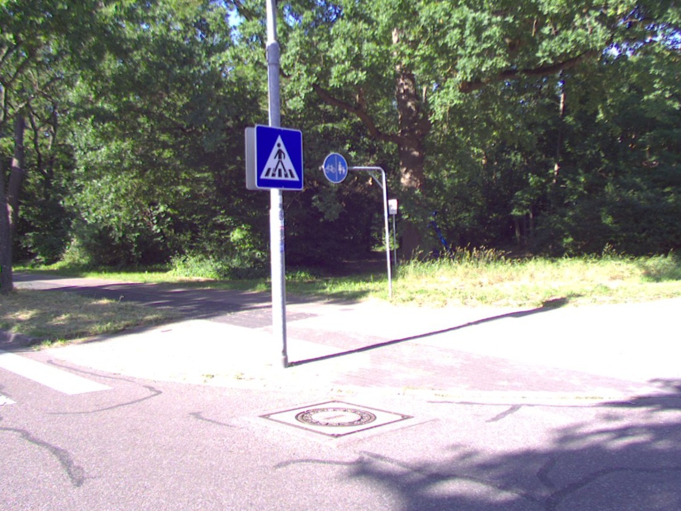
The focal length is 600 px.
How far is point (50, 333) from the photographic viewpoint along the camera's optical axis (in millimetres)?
9972

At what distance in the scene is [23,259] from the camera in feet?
123

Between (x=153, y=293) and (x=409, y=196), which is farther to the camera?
(x=409, y=196)

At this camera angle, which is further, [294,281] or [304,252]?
[304,252]

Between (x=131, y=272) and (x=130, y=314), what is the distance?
622 inches

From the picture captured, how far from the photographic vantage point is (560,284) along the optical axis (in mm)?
15558

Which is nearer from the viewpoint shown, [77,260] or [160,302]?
[160,302]

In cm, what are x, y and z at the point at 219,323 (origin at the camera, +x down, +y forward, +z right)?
(121, 1107, -225)

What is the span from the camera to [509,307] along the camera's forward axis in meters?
11.9

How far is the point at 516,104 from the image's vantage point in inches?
750

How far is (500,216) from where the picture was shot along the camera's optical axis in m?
39.9

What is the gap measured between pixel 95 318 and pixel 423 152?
14.3 meters

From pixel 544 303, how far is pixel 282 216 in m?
10.4

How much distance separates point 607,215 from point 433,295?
15.4 m

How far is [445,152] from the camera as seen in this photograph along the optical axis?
22373 millimetres

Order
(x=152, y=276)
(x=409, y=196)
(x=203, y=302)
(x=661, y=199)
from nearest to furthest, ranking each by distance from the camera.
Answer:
1. (x=203, y=302)
2. (x=409, y=196)
3. (x=152, y=276)
4. (x=661, y=199)

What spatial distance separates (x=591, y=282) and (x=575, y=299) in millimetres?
3811

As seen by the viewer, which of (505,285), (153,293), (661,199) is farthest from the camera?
(661,199)

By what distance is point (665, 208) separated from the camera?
25.4 m

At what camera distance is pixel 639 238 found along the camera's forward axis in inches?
985

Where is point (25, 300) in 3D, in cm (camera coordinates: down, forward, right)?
(106, 1457, -778)

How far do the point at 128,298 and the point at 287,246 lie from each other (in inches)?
295

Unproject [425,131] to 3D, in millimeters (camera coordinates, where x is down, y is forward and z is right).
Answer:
(-4375, 21639, 3061)
